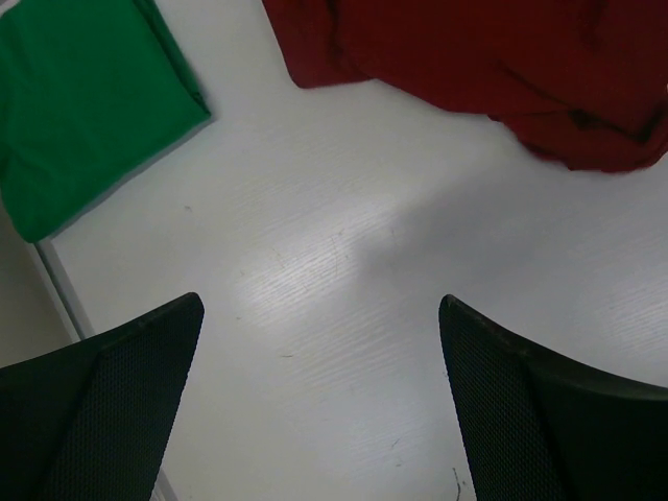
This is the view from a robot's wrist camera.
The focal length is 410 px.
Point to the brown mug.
I can't tell, because I don't see any brown mug.
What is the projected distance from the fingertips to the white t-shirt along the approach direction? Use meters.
I can't see the white t-shirt here.
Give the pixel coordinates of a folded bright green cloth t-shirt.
[84, 104]
